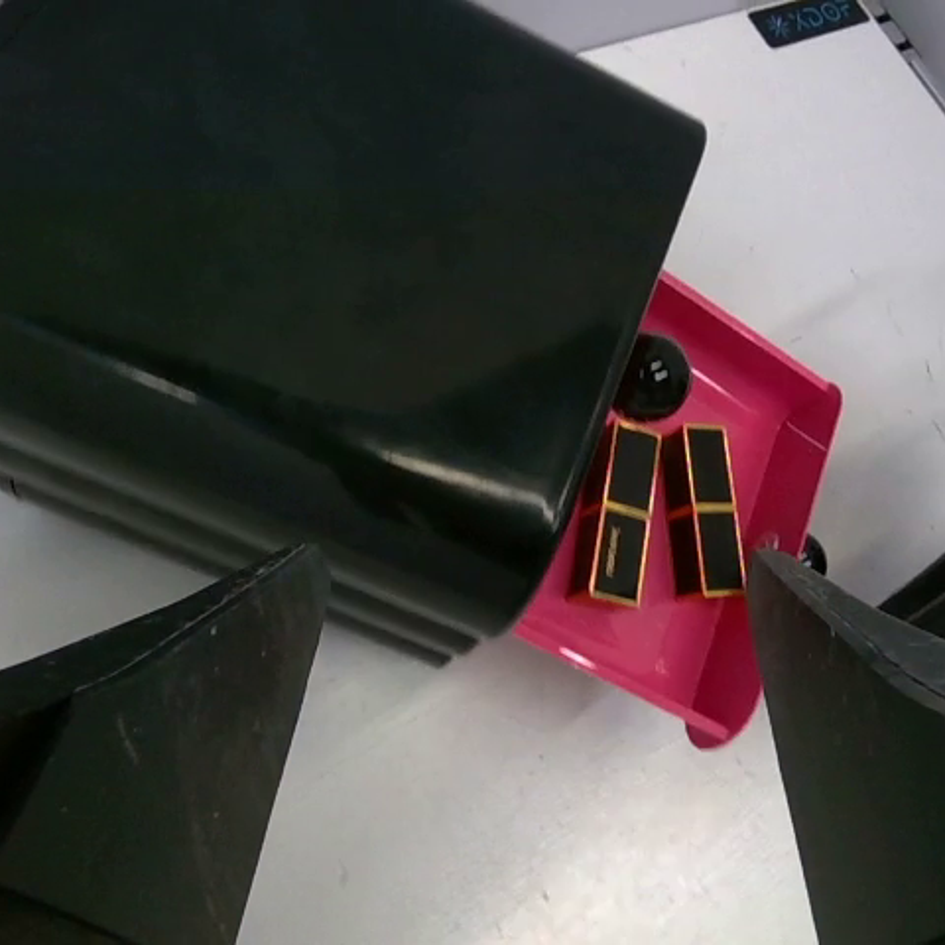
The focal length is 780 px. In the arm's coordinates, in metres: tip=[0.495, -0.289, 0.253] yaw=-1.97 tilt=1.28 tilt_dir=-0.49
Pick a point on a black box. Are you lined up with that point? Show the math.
Black box: pixel (707, 562)
Going straight down, the gripper lands at: (470, 632)
Error right in the picture: about 0.108 m
Error up in the picture: about 0.048 m
Picture right, in the arm's axes = (cos(yaw), sin(yaw)) = (cos(-1.97), sin(-1.97)) = (-0.389, -0.921)
Picture up, in the arm's axes = (-sin(yaw), cos(yaw)) = (0.921, -0.389)
Move = error right * picture right + error up * picture up = 0.108 * (-0.389, -0.921) + 0.048 * (0.921, -0.389) = (0.002, -0.118) m
Target = tip + move = (0.495, -0.289) + (0.002, -0.118) = (0.497, -0.407) m
Length of the move = sqrt(0.002^2 + (-0.118)^2) = 0.118 m
Lined up (within 0.02 m)? 0.118 >= 0.02, so no
